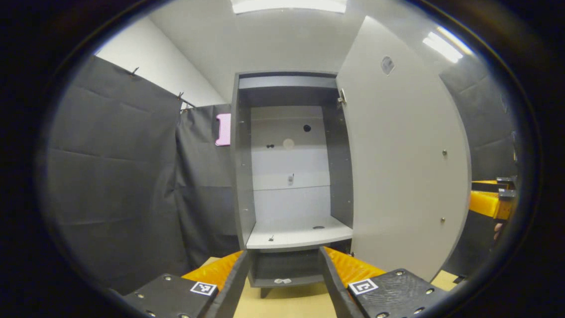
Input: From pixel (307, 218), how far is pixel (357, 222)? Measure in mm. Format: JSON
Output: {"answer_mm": 322}
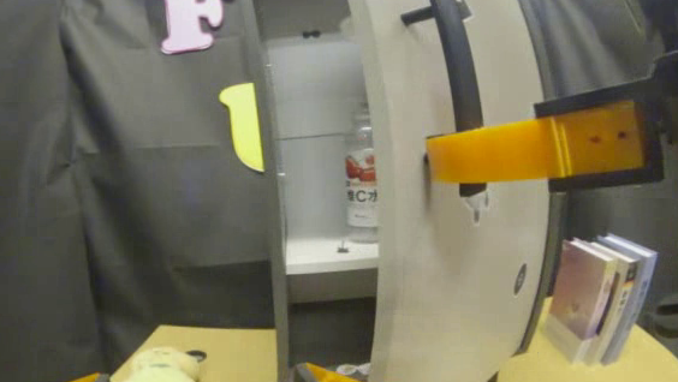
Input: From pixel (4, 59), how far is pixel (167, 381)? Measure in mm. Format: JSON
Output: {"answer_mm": 1016}
